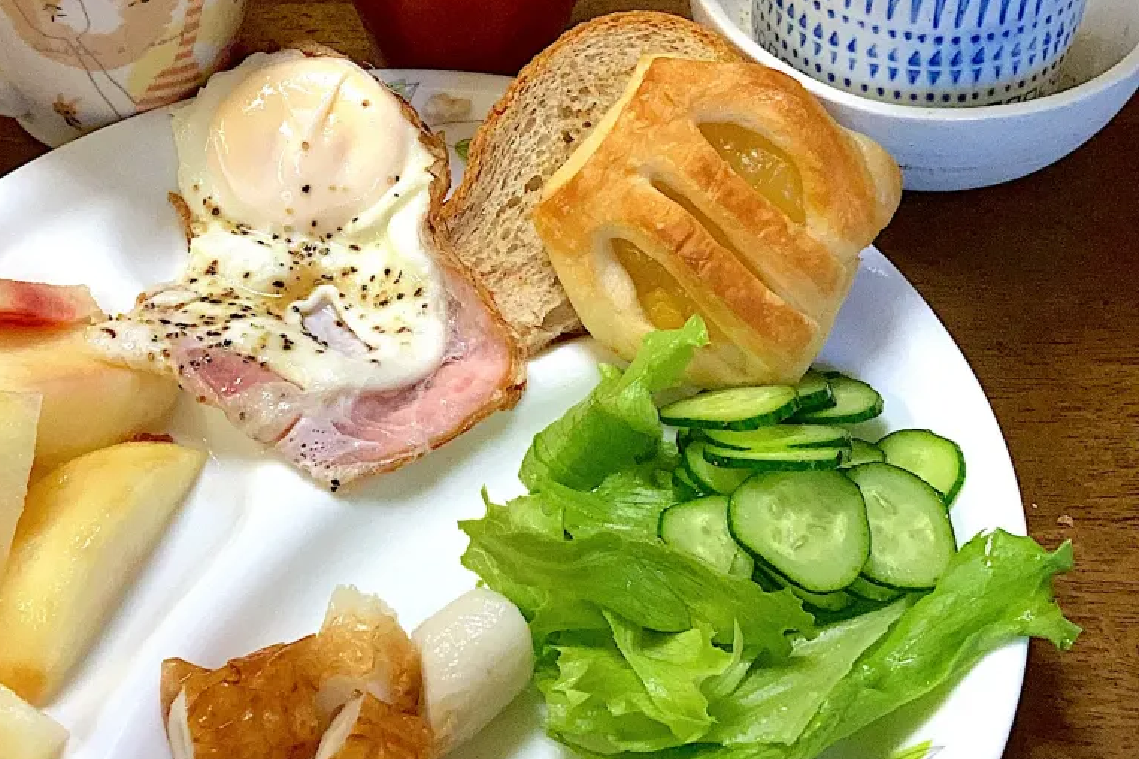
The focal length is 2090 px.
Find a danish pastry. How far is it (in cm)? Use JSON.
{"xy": [717, 218], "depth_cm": 44.0}
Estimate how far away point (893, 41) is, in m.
0.47
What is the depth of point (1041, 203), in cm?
49.6
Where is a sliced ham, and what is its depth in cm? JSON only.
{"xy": [366, 416], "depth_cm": 44.8}
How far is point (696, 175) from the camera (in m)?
0.44
